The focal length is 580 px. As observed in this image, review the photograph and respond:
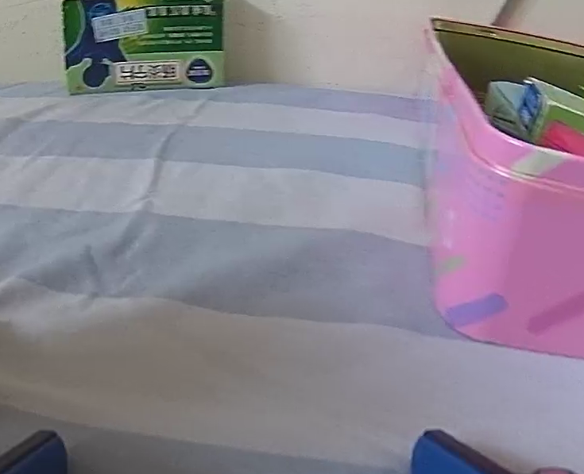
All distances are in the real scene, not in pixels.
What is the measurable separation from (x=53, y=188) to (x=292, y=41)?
0.246 m

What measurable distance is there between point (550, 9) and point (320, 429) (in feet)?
1.318

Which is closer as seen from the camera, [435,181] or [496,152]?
[496,152]

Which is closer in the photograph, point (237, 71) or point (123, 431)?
point (123, 431)

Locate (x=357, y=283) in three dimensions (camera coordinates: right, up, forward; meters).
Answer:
(0.024, -0.017, 0.215)

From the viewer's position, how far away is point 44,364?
0.167m

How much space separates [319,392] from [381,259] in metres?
0.078

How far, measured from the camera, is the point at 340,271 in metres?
0.220

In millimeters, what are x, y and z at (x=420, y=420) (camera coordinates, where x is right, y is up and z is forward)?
(37, -50, 157)

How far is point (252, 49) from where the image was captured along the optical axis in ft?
1.476

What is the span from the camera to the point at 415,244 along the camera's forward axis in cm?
24.3

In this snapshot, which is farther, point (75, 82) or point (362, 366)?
point (75, 82)

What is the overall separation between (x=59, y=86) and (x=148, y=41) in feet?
0.295

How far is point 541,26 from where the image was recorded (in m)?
0.420

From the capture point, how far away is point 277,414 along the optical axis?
0.157m

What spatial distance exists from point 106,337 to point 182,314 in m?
0.027

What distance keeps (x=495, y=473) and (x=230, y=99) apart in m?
0.352

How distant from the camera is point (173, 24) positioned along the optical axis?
409 mm

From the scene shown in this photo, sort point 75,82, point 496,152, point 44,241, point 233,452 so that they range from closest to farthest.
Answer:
point 233,452, point 496,152, point 44,241, point 75,82

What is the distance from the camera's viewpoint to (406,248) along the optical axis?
0.783 feet

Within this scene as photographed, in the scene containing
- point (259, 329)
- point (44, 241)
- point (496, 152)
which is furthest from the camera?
point (44, 241)

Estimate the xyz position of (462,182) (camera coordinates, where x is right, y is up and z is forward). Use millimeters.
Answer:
(55, 18, 187)

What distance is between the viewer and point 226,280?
210 millimetres
